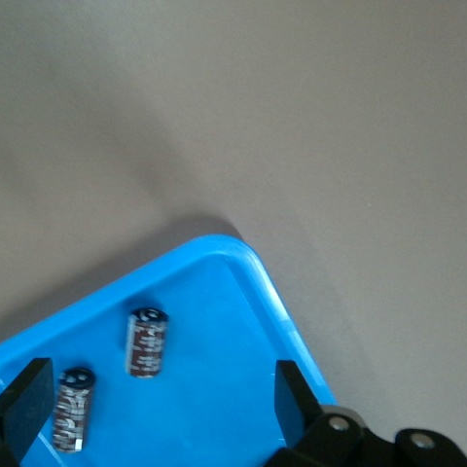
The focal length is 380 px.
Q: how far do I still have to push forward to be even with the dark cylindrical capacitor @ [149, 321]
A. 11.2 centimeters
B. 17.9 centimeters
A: A
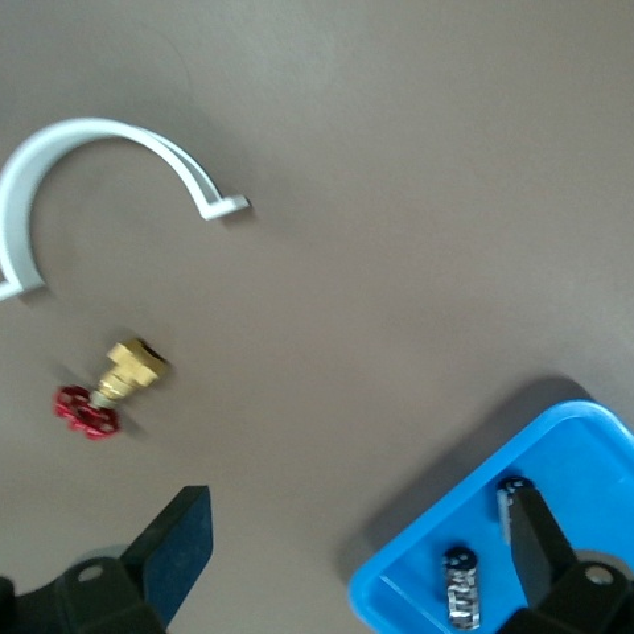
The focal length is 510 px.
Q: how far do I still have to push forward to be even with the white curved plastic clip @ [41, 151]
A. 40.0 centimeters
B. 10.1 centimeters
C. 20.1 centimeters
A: C
